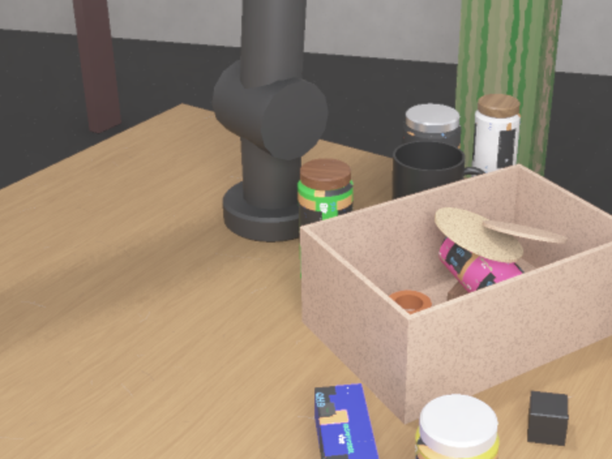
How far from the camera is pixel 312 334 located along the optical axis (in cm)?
104.7

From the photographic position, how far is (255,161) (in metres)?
1.198

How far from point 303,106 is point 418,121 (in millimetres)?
177

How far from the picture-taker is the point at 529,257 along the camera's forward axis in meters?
1.155

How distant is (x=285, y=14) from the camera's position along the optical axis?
111.2 centimetres

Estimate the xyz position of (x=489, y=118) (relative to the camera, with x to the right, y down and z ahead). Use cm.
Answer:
(24.2, -14.7, 124.7)

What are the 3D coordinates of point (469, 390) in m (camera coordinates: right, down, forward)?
(0.161, 0.159, 0.943)

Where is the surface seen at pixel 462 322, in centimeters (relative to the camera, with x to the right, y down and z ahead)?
(14.7, 8.8, 89.5)

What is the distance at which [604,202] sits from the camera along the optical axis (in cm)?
275.6

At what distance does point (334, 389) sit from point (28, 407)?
0.980ft

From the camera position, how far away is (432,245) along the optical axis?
3.646ft

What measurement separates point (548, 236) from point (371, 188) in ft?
1.266

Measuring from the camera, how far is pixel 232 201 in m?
1.246

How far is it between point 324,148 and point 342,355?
53.8cm

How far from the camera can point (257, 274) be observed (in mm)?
1157

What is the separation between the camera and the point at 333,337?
100.6 centimetres
